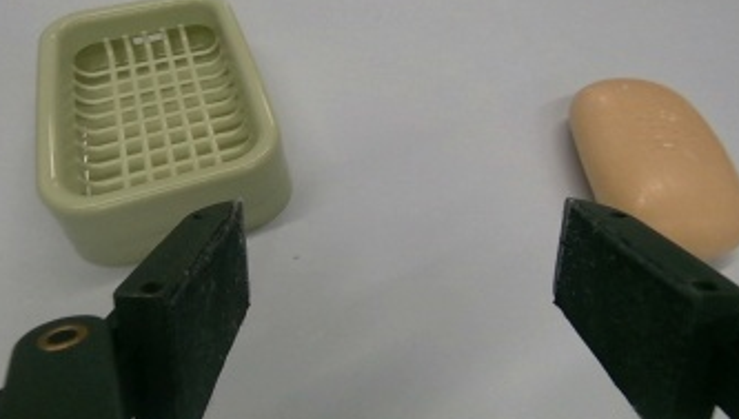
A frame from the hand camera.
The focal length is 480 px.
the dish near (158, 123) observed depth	0.201 meters
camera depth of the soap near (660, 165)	0.184 meters
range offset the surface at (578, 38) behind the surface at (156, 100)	0.067 meters
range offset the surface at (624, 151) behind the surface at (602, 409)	0.035 meters
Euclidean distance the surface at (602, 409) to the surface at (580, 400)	0.007 meters
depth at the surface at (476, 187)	0.207 meters
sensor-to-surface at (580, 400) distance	0.157 meters
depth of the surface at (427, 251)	0.187 meters
